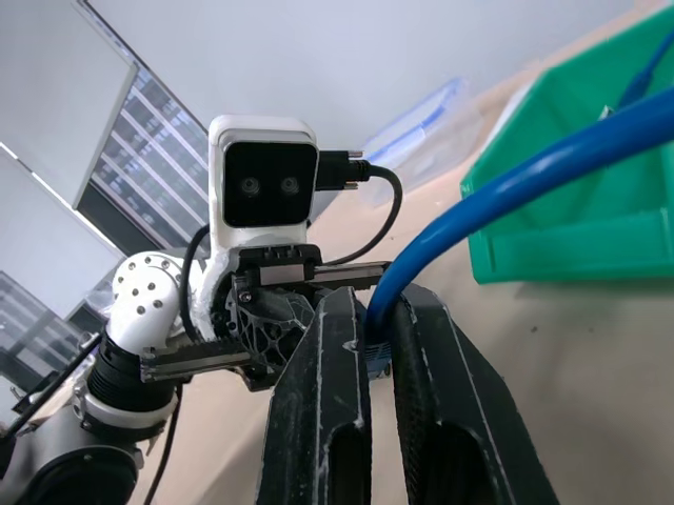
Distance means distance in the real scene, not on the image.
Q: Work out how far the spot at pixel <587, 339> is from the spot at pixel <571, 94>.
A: That's roughly 0.172 meters.
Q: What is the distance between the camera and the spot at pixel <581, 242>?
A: It's 0.191 meters away.
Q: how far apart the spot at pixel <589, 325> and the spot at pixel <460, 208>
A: Close to 0.166 meters.
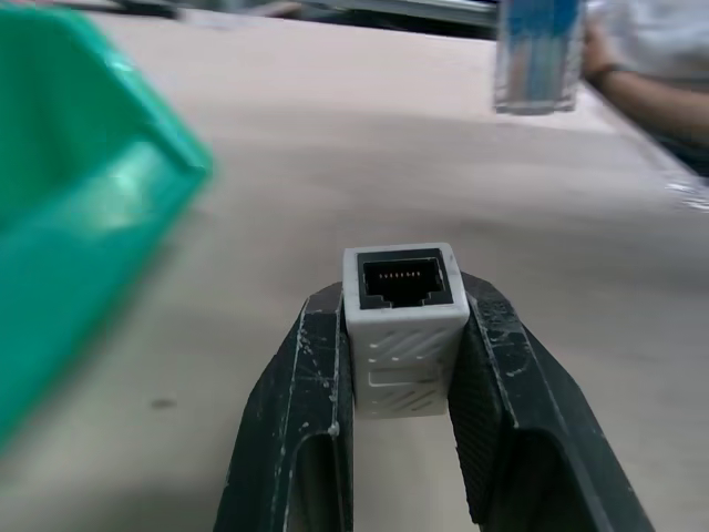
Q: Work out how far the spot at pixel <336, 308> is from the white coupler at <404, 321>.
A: That's roughly 0.013 meters.
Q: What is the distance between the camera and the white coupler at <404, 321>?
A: It's 0.073 meters away.
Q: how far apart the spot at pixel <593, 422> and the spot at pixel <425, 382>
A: Close to 0.030 meters.
